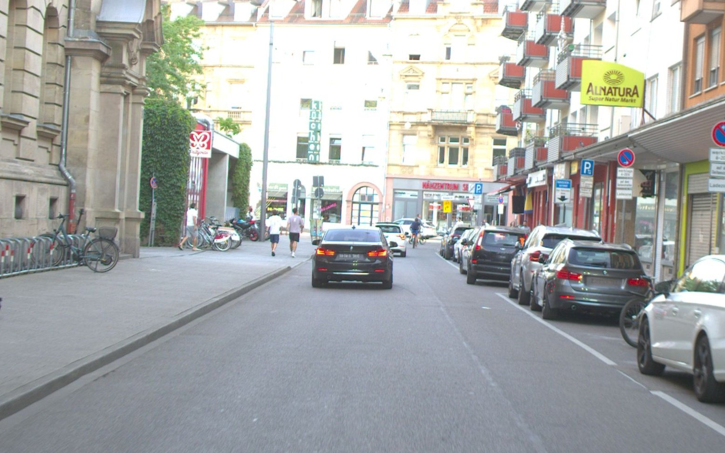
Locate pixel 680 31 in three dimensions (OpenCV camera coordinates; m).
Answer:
(9.19, -5.59, 45.97)

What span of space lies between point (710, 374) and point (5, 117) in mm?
19187

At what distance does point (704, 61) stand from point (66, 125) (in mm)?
16608

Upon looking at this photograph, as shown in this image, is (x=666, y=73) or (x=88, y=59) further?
(x=666, y=73)

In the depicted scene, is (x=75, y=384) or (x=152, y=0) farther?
(x=152, y=0)

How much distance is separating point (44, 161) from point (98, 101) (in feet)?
13.6

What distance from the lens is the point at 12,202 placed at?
30768 millimetres

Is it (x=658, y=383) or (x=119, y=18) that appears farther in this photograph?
(x=119, y=18)

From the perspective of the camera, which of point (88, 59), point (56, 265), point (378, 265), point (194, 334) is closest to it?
point (194, 334)

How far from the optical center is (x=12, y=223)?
30808mm

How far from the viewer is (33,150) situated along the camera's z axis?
33755mm

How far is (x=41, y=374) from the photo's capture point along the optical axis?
528 inches

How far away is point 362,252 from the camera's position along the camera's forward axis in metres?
34.6

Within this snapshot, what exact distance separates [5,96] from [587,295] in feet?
39.2

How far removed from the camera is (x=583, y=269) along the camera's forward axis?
2700cm

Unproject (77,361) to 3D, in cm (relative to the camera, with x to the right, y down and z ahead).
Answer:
(-264, 124, 1482)

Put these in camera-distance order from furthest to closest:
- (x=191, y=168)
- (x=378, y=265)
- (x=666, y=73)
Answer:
(x=191, y=168)
(x=666, y=73)
(x=378, y=265)

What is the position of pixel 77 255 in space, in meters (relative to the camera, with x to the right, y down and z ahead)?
(-5.89, 0.59, 33.05)

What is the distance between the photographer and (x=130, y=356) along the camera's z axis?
54.4 feet

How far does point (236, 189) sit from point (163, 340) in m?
60.5

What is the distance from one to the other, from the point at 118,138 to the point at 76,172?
93.8 inches

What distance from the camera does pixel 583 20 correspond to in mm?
67377

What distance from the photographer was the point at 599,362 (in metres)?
18.4
